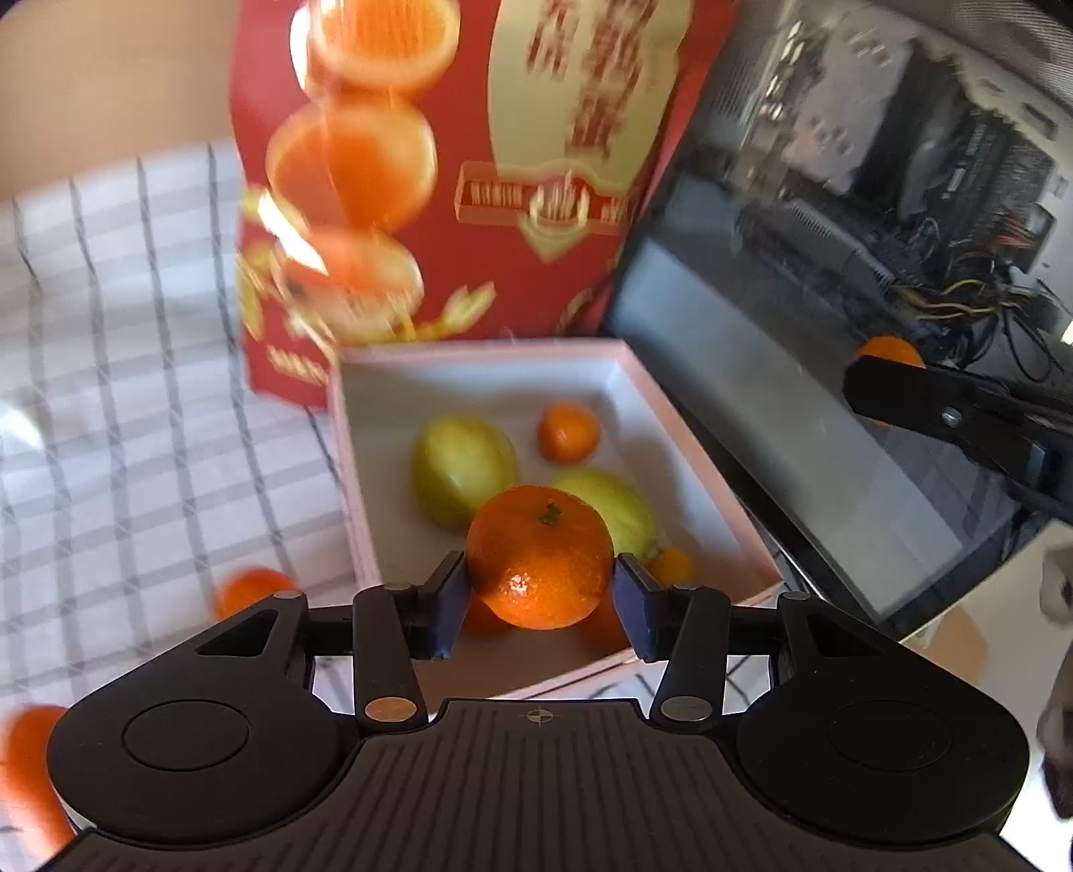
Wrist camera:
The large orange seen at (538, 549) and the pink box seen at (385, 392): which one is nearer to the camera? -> the large orange
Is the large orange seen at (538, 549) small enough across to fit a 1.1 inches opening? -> nope
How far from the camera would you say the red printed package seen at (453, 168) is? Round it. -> 9 inches
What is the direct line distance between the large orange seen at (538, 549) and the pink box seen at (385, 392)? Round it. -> 7 inches
